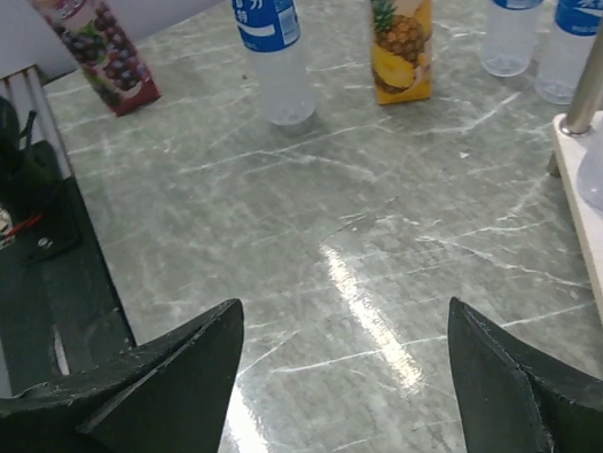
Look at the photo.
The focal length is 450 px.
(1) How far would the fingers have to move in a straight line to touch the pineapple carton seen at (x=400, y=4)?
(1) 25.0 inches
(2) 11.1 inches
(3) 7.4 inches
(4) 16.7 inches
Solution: (4) 16.7 inches
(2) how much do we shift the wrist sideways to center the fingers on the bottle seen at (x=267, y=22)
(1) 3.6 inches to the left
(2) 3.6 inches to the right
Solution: (1) 3.6 inches to the left
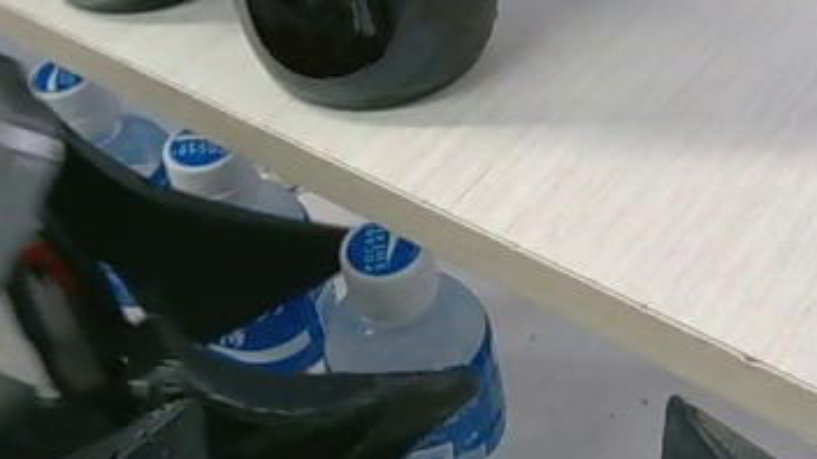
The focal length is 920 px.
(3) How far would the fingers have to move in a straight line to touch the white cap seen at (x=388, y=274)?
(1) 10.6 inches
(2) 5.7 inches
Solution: (2) 5.7 inches
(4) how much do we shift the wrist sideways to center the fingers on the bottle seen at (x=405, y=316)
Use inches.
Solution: 0.6 inches to the left
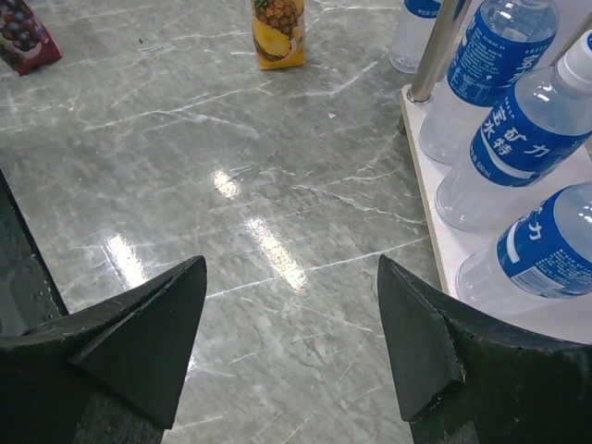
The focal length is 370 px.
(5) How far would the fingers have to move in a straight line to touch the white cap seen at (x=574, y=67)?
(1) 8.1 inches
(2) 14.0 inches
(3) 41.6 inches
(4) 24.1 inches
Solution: (1) 8.1 inches
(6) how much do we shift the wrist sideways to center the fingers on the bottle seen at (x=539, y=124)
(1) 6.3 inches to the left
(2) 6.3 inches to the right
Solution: (2) 6.3 inches to the right
